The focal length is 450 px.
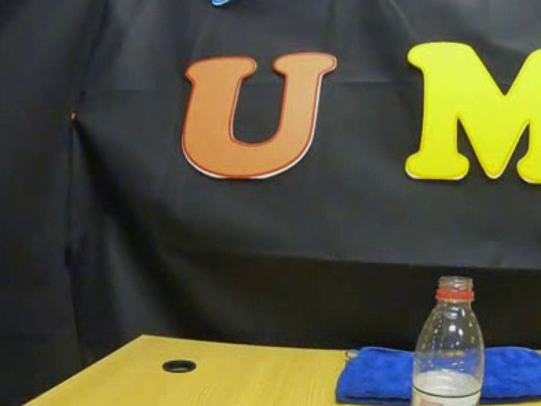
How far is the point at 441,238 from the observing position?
652mm

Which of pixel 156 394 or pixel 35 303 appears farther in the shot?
pixel 35 303

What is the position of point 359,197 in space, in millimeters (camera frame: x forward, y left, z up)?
(700, -143, 11)

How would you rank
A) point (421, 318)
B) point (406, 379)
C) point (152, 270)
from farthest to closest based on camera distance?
1. point (152, 270)
2. point (421, 318)
3. point (406, 379)

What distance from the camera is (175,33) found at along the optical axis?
0.862m

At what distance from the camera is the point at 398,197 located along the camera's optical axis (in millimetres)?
683

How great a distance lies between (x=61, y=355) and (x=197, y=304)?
1.011ft

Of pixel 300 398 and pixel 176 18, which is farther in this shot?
pixel 176 18

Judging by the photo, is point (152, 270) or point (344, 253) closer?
point (344, 253)

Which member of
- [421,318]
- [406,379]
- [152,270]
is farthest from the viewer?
[152,270]

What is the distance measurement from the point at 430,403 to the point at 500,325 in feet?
1.473

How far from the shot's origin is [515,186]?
63.6 cm

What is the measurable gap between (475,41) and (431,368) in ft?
2.186

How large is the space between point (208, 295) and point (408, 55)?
59.2cm

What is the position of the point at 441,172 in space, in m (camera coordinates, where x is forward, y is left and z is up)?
(0.669, -0.271, 0.060)

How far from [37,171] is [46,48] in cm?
27.3

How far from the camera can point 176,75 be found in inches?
33.08

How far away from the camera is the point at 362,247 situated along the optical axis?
681 mm

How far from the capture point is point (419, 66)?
70.6 centimetres

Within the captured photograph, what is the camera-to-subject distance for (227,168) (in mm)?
771

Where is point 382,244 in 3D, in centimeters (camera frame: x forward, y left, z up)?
(67.4, -17.5, -7.3)

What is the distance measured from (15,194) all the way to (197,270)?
381 millimetres

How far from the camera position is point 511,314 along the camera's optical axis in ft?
2.042
